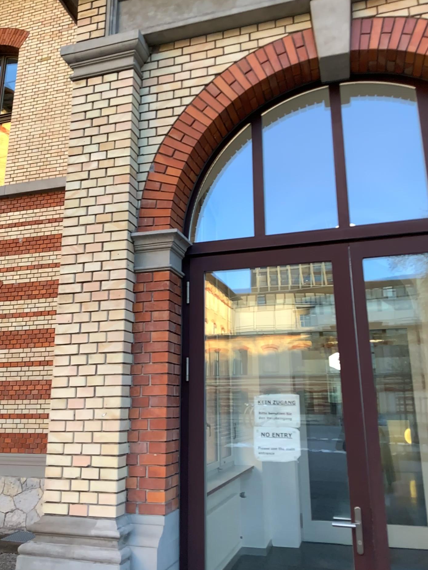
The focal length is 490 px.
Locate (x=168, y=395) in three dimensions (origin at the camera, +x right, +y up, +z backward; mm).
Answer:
(-298, -726, -3201)

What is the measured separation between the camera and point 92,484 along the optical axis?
2.96 meters

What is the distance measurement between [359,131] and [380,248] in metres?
1.59

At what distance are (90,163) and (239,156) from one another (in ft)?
3.65

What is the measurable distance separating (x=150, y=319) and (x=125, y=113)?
1.55 meters

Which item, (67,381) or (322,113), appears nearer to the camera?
(67,381)

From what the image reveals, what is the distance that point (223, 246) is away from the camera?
3.50 m

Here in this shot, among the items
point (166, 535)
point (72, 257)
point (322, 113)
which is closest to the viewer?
point (166, 535)

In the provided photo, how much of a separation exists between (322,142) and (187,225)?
4.73 feet

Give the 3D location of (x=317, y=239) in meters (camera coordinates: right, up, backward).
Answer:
(0.71, 0.31, -3.30)

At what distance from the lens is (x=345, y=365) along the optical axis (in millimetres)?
3075

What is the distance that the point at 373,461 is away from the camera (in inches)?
115

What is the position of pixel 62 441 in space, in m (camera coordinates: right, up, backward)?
(-0.96, -0.99, -3.08)

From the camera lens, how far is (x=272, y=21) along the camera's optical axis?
3.54 m

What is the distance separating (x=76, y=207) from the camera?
3480mm

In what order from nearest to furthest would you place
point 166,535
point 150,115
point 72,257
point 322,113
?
1. point 166,535
2. point 72,257
3. point 150,115
4. point 322,113

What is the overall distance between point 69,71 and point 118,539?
10.9 feet

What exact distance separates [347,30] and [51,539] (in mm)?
3790

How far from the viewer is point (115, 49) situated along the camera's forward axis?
3666mm

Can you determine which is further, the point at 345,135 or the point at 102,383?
the point at 345,135

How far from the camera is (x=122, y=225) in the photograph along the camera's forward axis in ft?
10.9

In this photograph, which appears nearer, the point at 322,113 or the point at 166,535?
the point at 166,535

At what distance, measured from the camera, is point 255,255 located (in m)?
3.42
